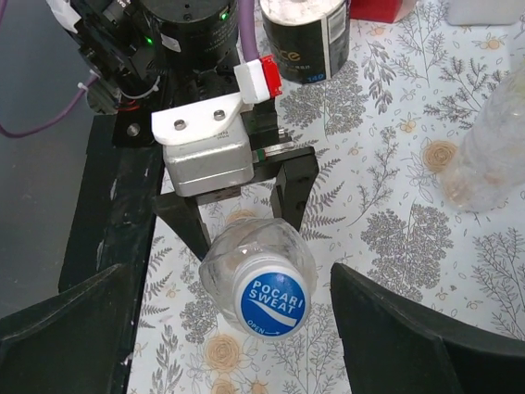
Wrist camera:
[request] Is the blue label less broad than 2 in?
(1) Yes
(2) No
[reply] 1
[request] Express, in the camera's frame, the shift needed to bring the bottle located at (257, 269) to the location of the blue label located at (272, 300): left/right, up/down, forward/back. (Unit: inches)
[reply] 0.2 in to the right; 0.5 in down; 0.1 in back
